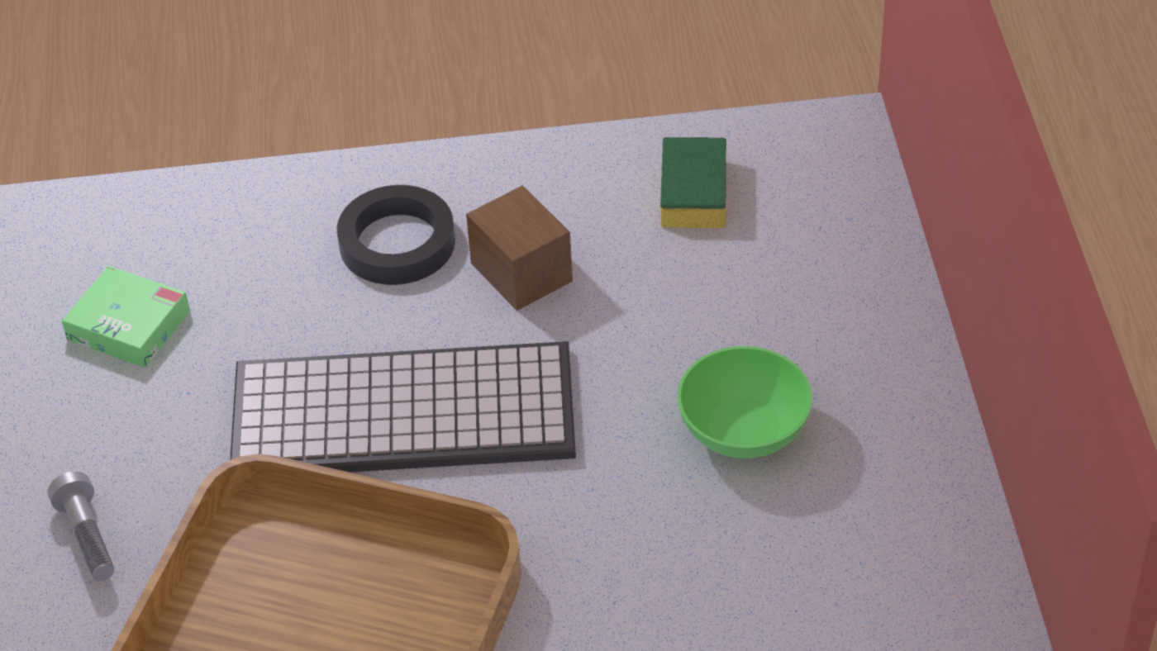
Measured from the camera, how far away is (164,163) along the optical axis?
3231mm

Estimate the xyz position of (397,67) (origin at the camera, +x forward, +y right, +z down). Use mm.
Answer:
(3348, -254, -364)

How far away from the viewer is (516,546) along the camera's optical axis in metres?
1.959

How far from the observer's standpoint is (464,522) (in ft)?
6.584

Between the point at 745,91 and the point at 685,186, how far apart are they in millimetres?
1060

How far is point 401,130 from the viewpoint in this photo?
3258 mm

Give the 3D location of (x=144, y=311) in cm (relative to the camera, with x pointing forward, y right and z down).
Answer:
(217.5, -39.7, -1.3)

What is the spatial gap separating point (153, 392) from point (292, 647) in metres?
0.321

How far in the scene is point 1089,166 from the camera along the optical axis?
124.53 inches

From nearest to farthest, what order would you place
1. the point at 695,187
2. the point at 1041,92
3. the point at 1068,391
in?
the point at 1068,391 < the point at 695,187 < the point at 1041,92

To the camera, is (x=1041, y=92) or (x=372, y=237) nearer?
(x=372, y=237)

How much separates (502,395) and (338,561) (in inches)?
8.60

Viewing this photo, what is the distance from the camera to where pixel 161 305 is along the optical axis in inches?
85.80

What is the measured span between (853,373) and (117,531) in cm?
66.1

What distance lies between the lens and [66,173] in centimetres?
322.4

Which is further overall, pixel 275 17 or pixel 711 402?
pixel 275 17

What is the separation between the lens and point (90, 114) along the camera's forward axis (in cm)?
330.3
